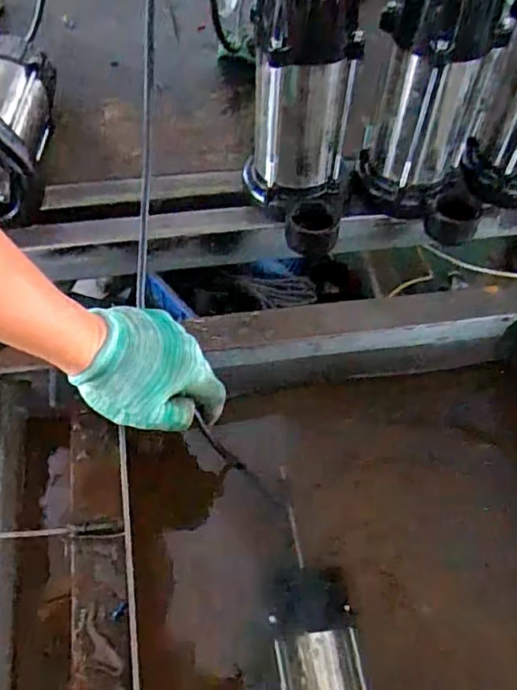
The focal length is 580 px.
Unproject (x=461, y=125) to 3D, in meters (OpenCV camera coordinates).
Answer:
(0.211, -0.225, 0.619)

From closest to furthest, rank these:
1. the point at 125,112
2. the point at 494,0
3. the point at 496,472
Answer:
the point at 494,0 → the point at 496,472 → the point at 125,112

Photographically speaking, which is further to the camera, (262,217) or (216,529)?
(262,217)

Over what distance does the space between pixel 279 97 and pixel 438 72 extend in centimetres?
14.9

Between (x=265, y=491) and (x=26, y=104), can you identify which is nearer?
(x=265, y=491)

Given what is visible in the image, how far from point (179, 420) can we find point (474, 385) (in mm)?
366

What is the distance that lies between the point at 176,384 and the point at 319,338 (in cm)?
17.9

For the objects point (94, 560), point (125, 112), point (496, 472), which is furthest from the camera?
point (125, 112)

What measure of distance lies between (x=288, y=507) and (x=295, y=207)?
1.090 feet

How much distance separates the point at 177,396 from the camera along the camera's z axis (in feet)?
1.584

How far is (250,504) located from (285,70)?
0.423 meters

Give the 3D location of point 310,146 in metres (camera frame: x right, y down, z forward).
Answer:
(0.055, -0.207, 0.627)

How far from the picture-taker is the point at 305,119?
600 mm

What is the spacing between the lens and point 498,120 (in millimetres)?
667

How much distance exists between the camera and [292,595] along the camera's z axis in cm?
55.6

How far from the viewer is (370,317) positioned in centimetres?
59.4

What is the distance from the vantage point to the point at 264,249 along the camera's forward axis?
27.10 inches

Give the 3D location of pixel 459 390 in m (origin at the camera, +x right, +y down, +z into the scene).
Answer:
(0.232, 0.054, 0.661)

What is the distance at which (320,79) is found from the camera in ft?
1.846

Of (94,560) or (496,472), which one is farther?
(496,472)

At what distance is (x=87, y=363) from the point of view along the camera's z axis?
44.1 cm

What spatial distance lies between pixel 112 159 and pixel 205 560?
50.4 centimetres

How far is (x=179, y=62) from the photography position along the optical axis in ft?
2.858
